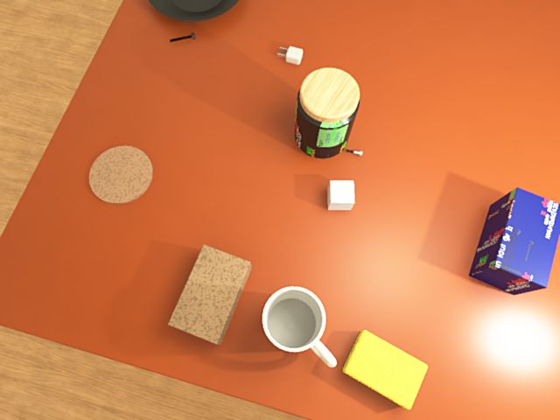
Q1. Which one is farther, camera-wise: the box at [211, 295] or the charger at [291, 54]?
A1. Between the box at [211, 295] and the charger at [291, 54], the object deeper in the scene is the charger.

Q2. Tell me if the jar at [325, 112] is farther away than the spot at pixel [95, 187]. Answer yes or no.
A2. no

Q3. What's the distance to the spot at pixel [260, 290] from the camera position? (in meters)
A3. The estimated depth of the spot at pixel [260, 290] from the camera is 0.567 metres.

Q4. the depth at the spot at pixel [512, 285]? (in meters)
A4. The distance between the lens and the spot at pixel [512, 285] is 0.536 metres.

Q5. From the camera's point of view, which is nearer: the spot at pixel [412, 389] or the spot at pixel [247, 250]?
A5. Of the spot at pixel [412, 389] and the spot at pixel [247, 250], the shallower in depth is the spot at pixel [412, 389].

